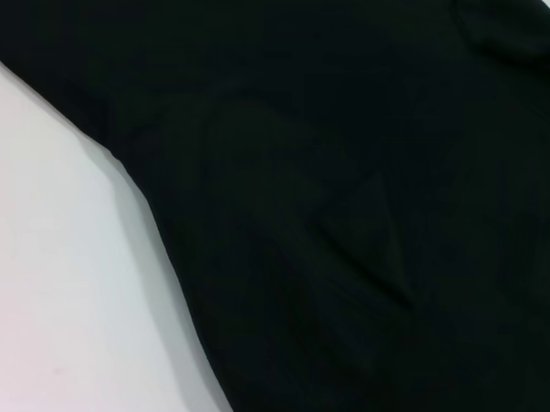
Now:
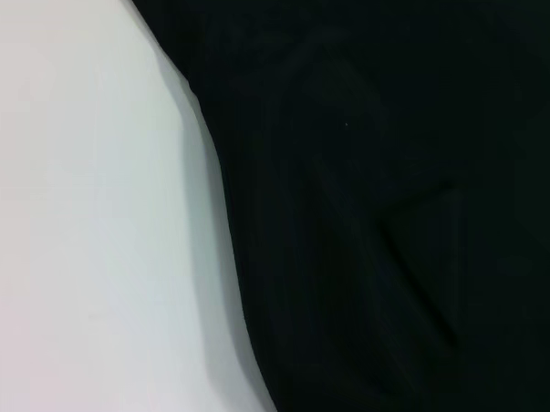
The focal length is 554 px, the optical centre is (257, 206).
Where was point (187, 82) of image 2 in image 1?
[109, 151]
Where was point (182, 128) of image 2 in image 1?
[113, 191]
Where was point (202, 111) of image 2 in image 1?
[128, 172]
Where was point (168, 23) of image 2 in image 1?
[82, 109]
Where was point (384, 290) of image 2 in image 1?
[332, 280]
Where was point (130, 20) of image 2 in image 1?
[47, 115]
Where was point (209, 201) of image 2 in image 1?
[150, 246]
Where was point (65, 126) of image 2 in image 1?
[1, 215]
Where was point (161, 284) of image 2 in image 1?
[117, 327]
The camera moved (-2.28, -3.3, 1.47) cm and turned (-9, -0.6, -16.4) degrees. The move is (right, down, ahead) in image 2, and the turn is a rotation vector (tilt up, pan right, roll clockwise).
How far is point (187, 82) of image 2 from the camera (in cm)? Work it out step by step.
Match in image 1: (109, 151)
Lens distortion: small
Without the rotation = (109, 151) rotated by (9, 0.6, 16.4) degrees = (145, 22)
Shift in y = 22 - 82 = -60 px
Pixels from centre = 22 - 206 = -184 px
Depth = (focal length * move down - pixels from centre * move ahead) / shift = (554 * (-3.3) - (-184) * 1.47) / (-60) = (-1828.2 - (-270.48)) / (-60) = -1557.72 / (-60) = 26.0 cm
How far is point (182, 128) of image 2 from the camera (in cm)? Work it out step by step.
Match in image 1: (113, 191)
Lens distortion: small
Without the rotation = (113, 191) rotated by (9, 0.6, 16.4) degrees = (139, 64)
Shift in y = 64 - 128 = -64 px
Pixels from centre = 64 - 206 = -142 px
Depth = (focal length * move down - pixels from centre * move ahead) / shift = (554 * (-3.3) - (-142) * 1.47) / (-64) = (-1828.2 - (-208.74)) / (-64) = -1619.46 / (-64) = 25.3 cm
